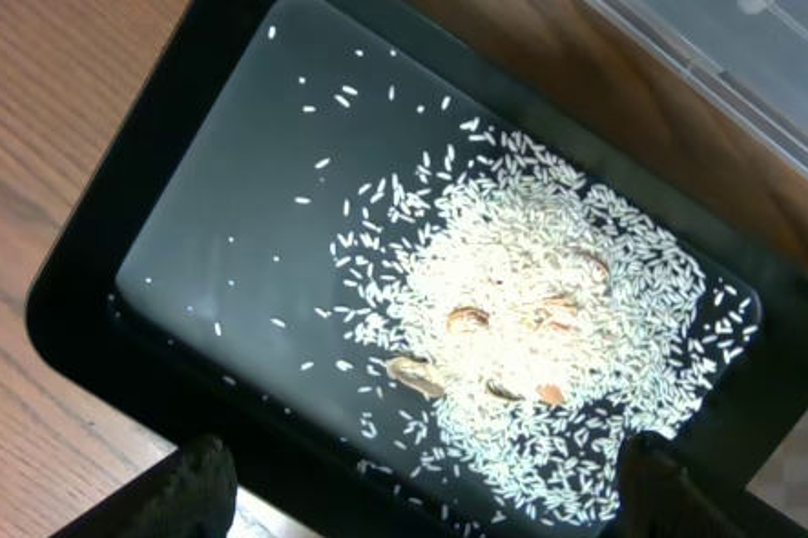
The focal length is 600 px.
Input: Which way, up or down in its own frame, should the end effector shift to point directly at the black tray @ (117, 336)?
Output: Down.
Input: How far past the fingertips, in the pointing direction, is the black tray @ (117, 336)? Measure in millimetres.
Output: Approx. 148 mm.
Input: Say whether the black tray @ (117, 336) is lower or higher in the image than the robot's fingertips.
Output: Higher.
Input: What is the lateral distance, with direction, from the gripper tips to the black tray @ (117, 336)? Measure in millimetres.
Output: Left by 134 mm.
